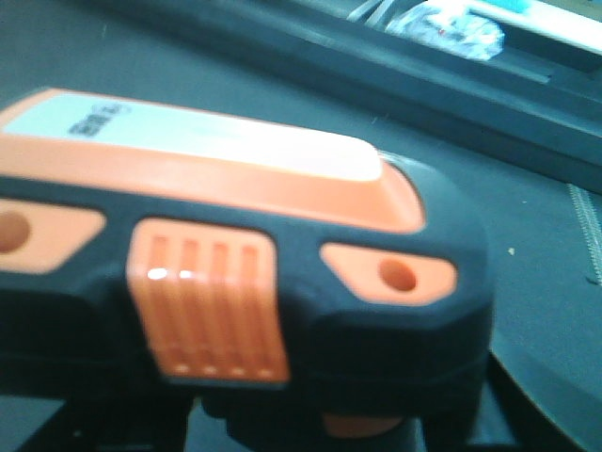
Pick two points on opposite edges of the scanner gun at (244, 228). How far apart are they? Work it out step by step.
Physical size ≈ 5.0 cm
Opposite edges: (221, 400), (259, 120)
Size in the image = √((259 − 221)² + (400 − 120)²) = 283 px
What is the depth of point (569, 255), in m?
0.525
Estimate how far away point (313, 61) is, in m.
0.672
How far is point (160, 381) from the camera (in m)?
0.067
